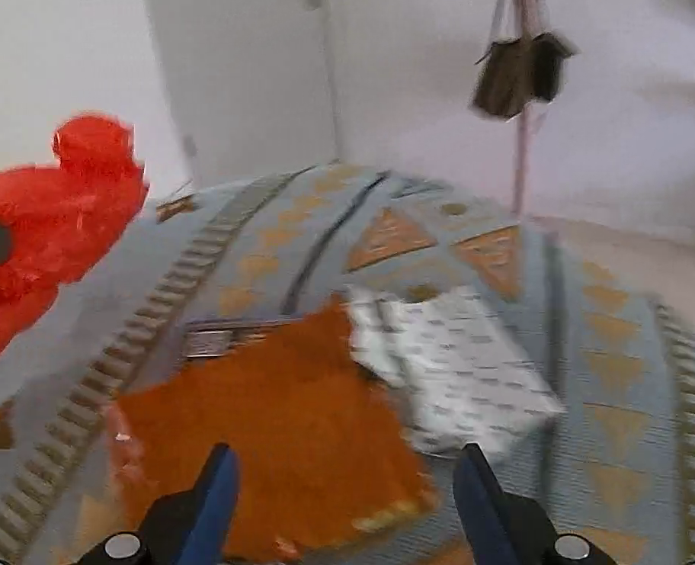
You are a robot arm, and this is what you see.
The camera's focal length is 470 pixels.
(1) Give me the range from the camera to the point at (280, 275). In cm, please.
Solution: About 25.1 centimetres.
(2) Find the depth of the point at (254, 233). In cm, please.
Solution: About 28.9 centimetres.
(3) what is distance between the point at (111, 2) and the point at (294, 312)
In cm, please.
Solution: About 193.8 centimetres.
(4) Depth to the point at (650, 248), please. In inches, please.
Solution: About 57.7 inches.
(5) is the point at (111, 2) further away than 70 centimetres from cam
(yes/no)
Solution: Yes.
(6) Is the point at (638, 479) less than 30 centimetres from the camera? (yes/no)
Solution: Yes.
